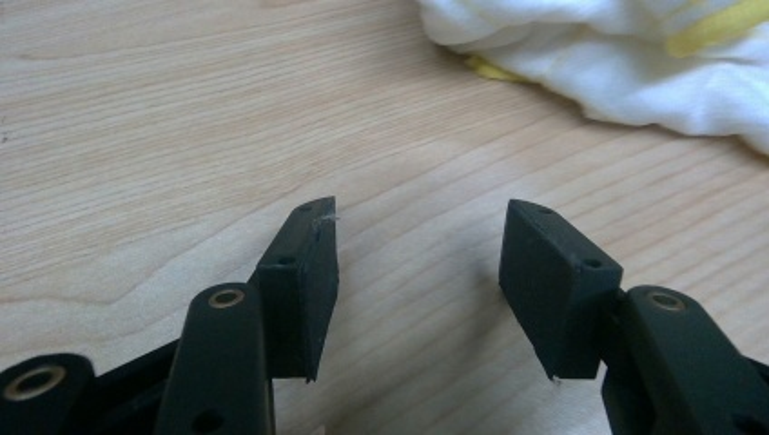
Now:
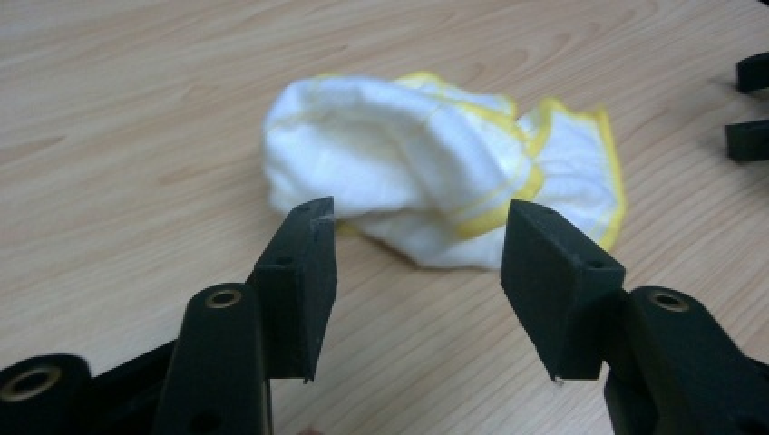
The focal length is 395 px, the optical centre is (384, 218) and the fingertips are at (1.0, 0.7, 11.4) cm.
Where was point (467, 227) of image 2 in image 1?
[684, 35]
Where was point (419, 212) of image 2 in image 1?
[608, 36]
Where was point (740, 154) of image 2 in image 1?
out of view
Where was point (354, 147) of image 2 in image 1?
out of view
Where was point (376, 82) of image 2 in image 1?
out of view
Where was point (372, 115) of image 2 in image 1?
out of view
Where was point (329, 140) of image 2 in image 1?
out of view
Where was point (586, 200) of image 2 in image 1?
out of view
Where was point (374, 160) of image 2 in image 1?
out of view
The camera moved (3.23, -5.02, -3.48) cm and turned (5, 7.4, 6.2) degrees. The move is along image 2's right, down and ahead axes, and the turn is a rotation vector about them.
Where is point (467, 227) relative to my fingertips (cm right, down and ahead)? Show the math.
In image 1: (684, 35)
Lens distortion: small
Without the rotation = (684, 35) rotated by (-5, -7.4, -6.2) degrees = (585, 63)
Disparity in y = 63 - 227 = -164 px
Pixels from centre = 63 - 218 = -155 px
Depth = (focal length * move down - pixels from centre * move ahead) / disparity = (395 * (-5.02) - (-155) * (-3.48)) / (-164) = (-1982.9 - 539.4) / (-164) = -2522.3 / (-164) = 15.4 cm
Right of the camera = (x - centre x) * depth / focal length = (467 - 384) * 15.4 / 395 = 3.2 cm
Down from the camera = (y - centre y) * depth / focal length = (227 - 218) * 15.4 / 395 = 0.4 cm
From the fingertips = (right, down, depth) - fingertips = (3.2, 0.4, 15.4) - (1.0, 0.7, 11.4) = (2.2, -0.3, 4.0) cm
Between the fingers? no
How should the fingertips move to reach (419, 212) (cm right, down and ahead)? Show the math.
In image 1: (608, 36)
Lens distortion: small
Without the rotation = (608, 36) rotated by (-5, -7.4, -6.2) degrees = (522, 67)
Disparity in y = 67 - 212 = -145 px
Pixels from centre = 67 - 218 = -151 px
Depth = (focal length * move down - pixels from centre * move ahead) / disparity = (395 * (-5.02) - (-151) * (-3.48)) / (-145) = (-1982.9 - 525.48) / (-145) = -2508.38 / (-145) = 17.3 cm
Right of the camera = (x - centre x) * depth / focal length = (419 - 384) * 17.3 / 395 = 1.5 cm
Down from the camera = (y - centre y) * depth / focal length = (212 - 218) * 17.3 / 395 = -0.3 cm
From the fingertips = (right, down, depth) - fingertips = (1.5, -0.3, 17.3) - (1.0, 0.7, 11.4) = (0.5, -1.0, 5.9) cm
Between the fingers? no
